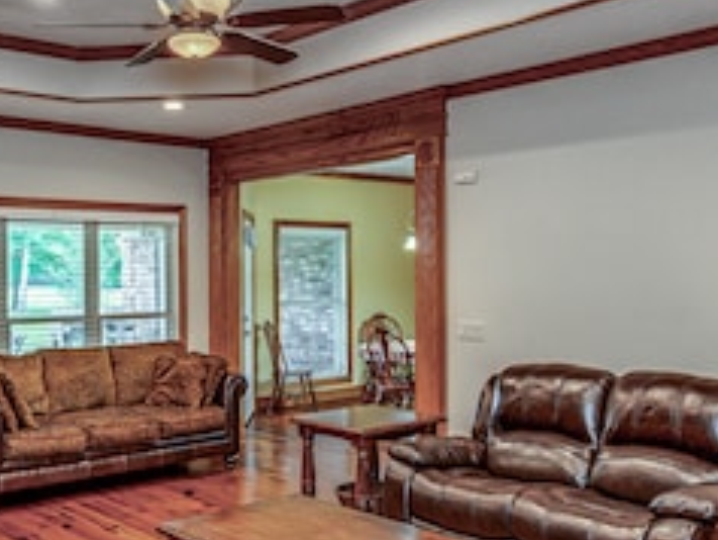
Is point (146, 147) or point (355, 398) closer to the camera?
point (146, 147)

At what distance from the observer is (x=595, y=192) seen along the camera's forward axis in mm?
5275

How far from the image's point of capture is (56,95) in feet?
18.4

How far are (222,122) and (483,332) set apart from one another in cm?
261

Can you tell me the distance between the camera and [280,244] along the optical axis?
975 centimetres

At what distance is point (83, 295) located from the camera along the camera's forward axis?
6990 mm

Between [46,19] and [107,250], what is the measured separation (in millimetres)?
2631

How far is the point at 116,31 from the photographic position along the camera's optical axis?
521 centimetres

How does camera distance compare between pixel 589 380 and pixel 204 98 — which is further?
pixel 204 98

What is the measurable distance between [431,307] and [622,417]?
1.84 metres

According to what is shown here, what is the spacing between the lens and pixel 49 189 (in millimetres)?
6614

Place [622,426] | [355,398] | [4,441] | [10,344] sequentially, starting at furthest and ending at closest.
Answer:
1. [355,398]
2. [10,344]
3. [4,441]
4. [622,426]

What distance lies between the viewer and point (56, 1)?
4.57 m

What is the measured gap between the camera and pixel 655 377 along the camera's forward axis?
4.38 metres

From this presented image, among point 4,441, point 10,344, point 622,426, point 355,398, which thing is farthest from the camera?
point 355,398

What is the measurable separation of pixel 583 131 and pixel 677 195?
0.66m

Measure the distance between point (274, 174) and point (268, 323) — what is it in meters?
2.67

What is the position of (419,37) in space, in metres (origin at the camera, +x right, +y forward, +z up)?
(0.27, 4.82, 1.18)

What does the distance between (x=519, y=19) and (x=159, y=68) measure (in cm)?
238

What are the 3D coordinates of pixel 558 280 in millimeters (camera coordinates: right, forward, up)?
(1115, 5409, -83)

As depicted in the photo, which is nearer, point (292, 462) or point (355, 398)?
point (292, 462)

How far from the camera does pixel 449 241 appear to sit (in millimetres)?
5909

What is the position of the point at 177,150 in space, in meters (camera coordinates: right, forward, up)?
(-1.58, 7.50, 1.01)
